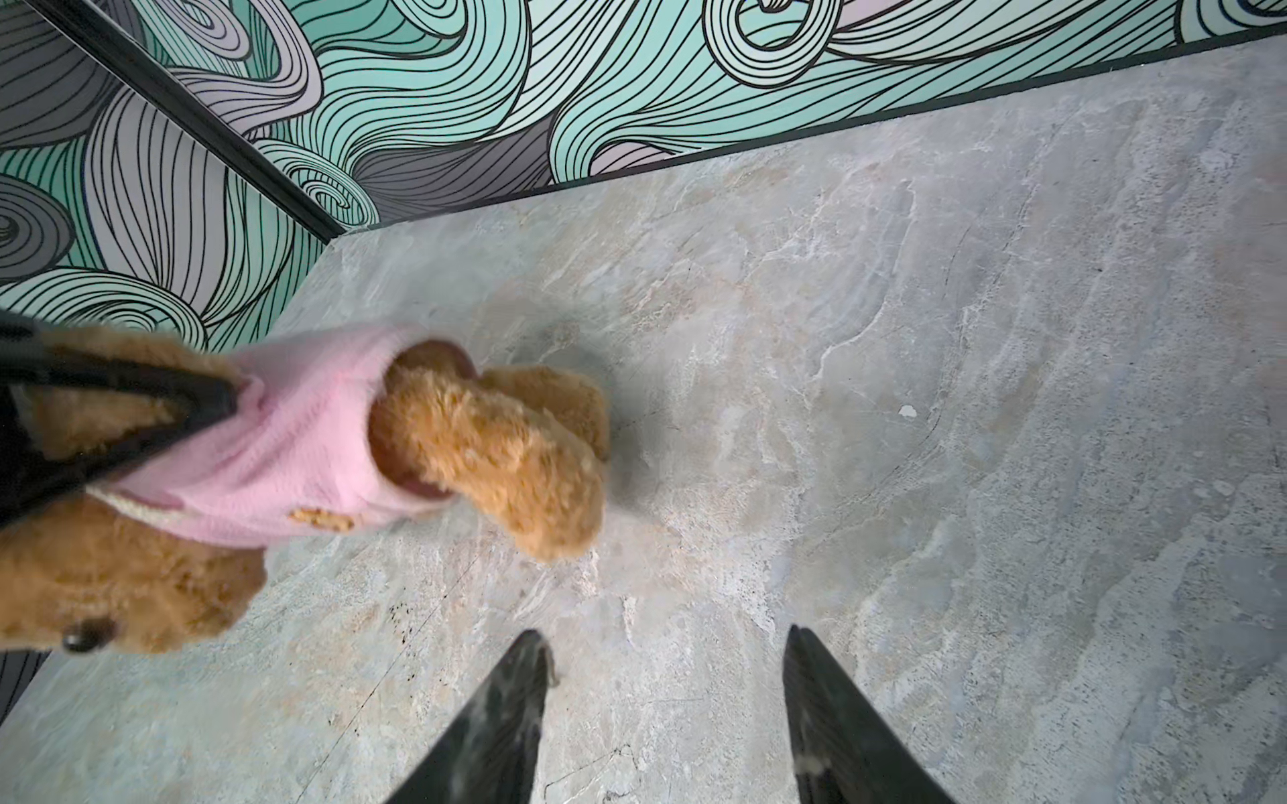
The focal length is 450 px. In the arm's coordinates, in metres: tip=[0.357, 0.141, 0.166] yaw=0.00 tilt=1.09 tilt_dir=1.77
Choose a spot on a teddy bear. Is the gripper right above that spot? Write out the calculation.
Teddy bear: pixel (369, 431)
Where the gripper would land: (776, 686)
Error right in the image ~ -0.158 m
Error up in the image ~ 0.097 m
Image right, in the arm's axes = (cos(yaw), sin(yaw)) = (cos(0.00), sin(0.00)) = (1.000, 0.000)
Image up, in the arm's axes = (-sin(yaw), cos(yaw)) = (0.000, 1.000)
Move = error right * image right + error up * image up = -0.158 * (1.000, 0.000) + 0.097 * (0.000, 1.000) = (-0.158, 0.097) m
New position = tip + move = (0.357, 0.141) + (-0.158, 0.097) = (0.199, 0.238) m
Distance to move = sqrt((-0.158)**2 + 0.097**2) = 0.185 m
Lined up (within 0.02 m)? 0.185 >= 0.02, so no
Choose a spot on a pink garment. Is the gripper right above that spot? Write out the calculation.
Pink garment: pixel (283, 459)
Where the gripper would land: (776, 686)
Error right in the image ~ -0.187 m
Error up in the image ~ 0.082 m
Image right, in the arm's axes = (cos(yaw), sin(yaw)) = (cos(0.00), sin(0.00)) = (1.000, 0.000)
Image up, in the arm's axes = (-sin(yaw), cos(yaw)) = (0.000, 1.000)
Move = error right * image right + error up * image up = -0.187 * (1.000, 0.000) + 0.082 * (0.000, 1.000) = (-0.187, 0.082) m
New position = tip + move = (0.357, 0.141) + (-0.187, 0.082) = (0.170, 0.223) m
Distance to move = sqrt((-0.187)**2 + 0.082**2) = 0.204 m
Lined up (within 0.02 m)? 0.204 >= 0.02, so no
